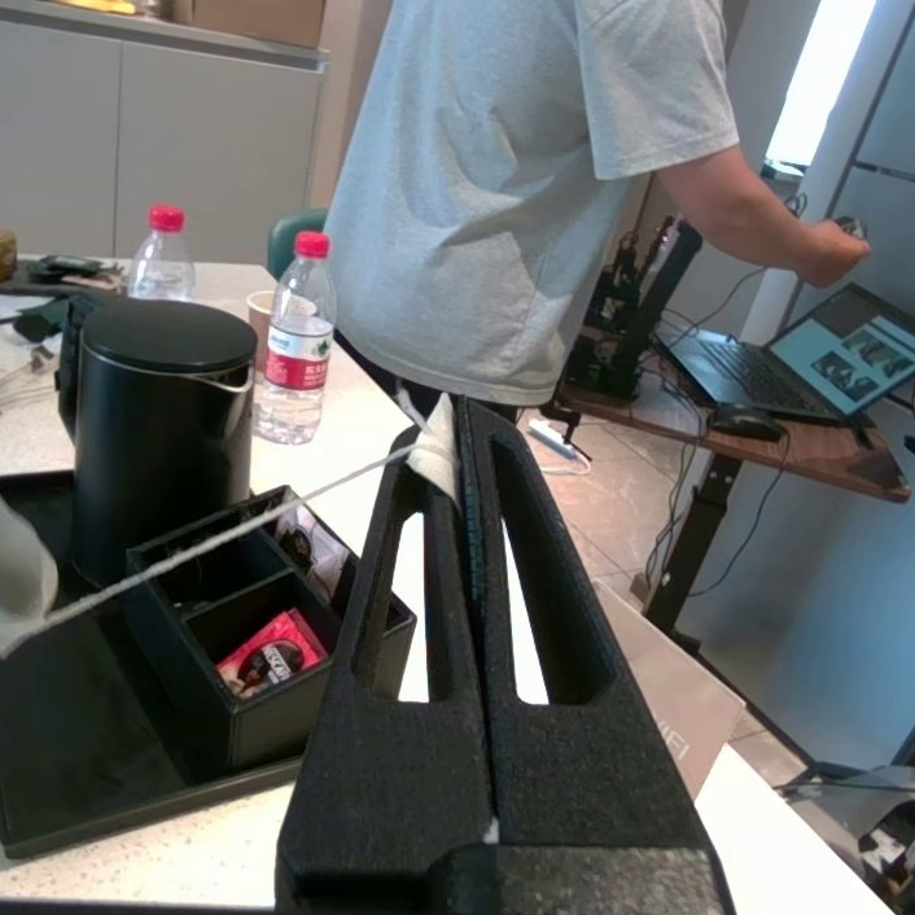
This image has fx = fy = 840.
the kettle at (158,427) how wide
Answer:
4.7 inches.
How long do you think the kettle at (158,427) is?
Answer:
6.7 inches.
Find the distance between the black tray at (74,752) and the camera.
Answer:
19.0 inches.
